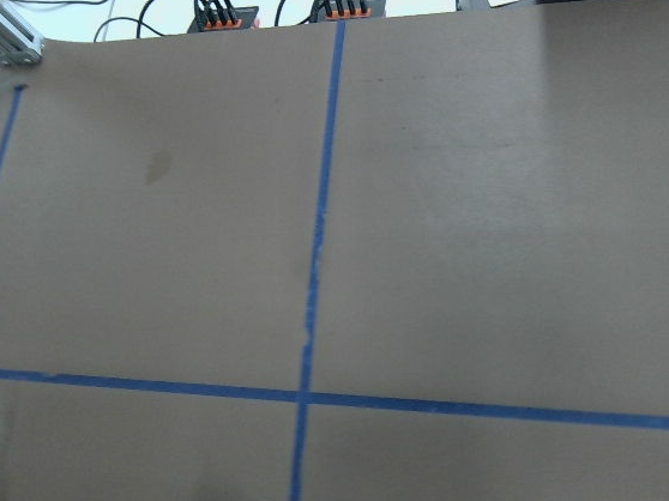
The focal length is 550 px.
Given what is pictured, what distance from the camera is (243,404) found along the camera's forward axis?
49.6cm

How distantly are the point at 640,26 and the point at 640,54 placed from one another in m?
0.031

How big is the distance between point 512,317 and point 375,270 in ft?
0.411

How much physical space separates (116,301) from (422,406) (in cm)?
31.7

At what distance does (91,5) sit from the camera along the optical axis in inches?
33.10

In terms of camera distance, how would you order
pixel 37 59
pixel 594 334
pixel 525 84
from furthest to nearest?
pixel 37 59, pixel 525 84, pixel 594 334

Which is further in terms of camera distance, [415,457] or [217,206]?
[217,206]

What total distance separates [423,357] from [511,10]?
14.23 inches

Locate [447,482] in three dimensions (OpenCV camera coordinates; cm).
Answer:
(9.0, 18.5, 44.0)

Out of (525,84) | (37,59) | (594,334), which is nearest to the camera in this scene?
(594,334)

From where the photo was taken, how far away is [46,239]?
60.0cm

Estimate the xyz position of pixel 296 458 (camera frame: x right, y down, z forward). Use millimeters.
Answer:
(-32, 177, 471)

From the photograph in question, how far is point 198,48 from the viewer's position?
63.6 centimetres

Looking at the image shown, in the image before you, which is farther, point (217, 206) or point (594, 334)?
point (217, 206)

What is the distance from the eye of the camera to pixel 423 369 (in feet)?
1.548

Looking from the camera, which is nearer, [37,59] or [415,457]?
[415,457]

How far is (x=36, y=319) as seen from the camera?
571 mm

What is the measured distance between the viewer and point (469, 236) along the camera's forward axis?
50.0 cm

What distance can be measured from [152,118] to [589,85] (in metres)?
0.453

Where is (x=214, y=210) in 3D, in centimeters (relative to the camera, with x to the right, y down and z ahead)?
(-12.3, -4.1, 56.6)

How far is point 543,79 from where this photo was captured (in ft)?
1.743

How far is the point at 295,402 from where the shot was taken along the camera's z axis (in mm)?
487

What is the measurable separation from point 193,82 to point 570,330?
46.6cm
